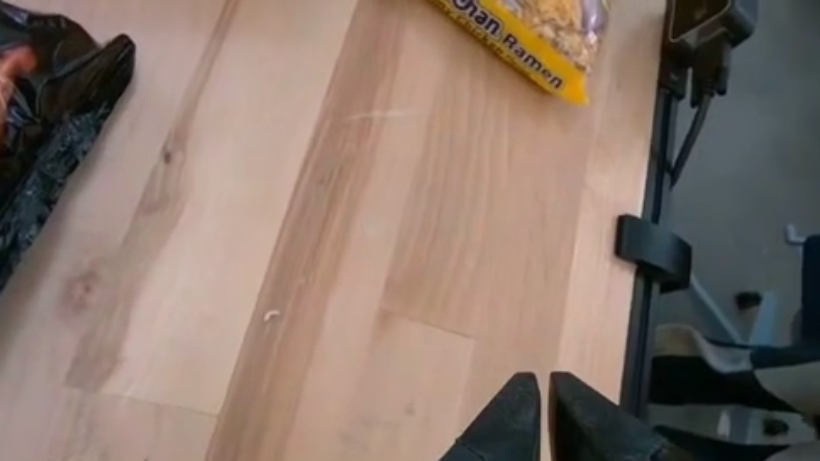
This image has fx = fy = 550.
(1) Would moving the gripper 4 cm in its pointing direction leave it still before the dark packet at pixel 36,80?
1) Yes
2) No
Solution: 1
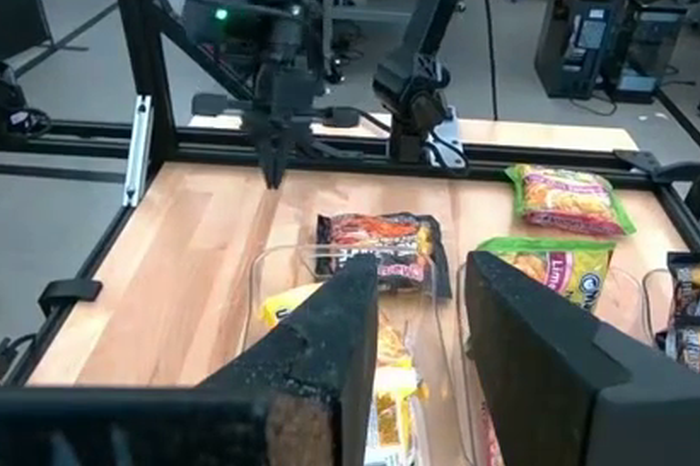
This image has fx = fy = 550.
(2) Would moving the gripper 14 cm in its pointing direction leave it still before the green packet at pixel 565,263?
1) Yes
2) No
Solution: 1
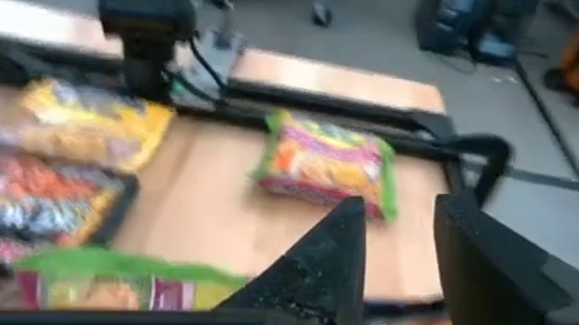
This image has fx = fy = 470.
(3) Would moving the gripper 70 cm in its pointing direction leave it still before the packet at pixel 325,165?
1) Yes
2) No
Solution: 2
